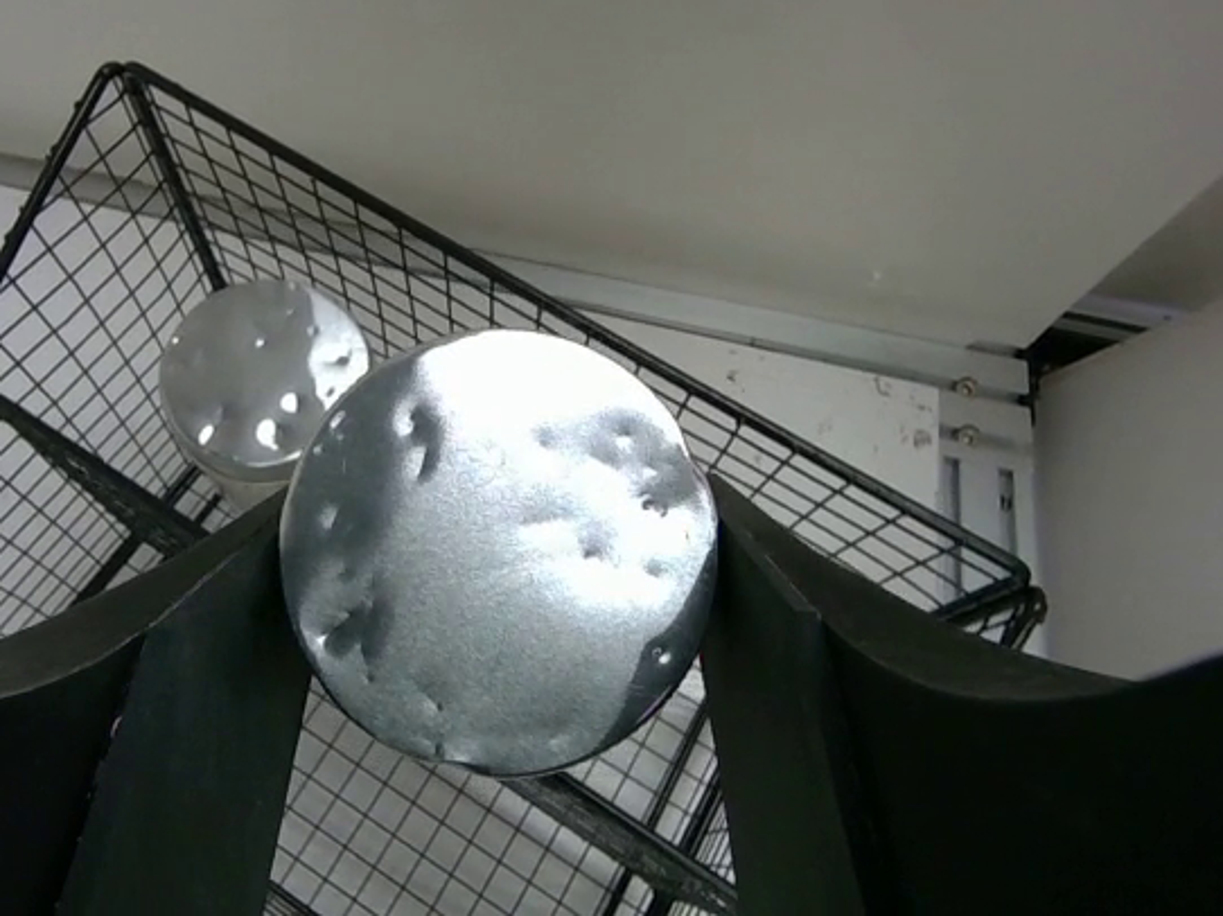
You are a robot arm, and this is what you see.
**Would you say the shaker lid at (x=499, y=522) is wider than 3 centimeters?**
Yep.

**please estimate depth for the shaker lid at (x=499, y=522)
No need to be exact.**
Looks like 11 centimeters.

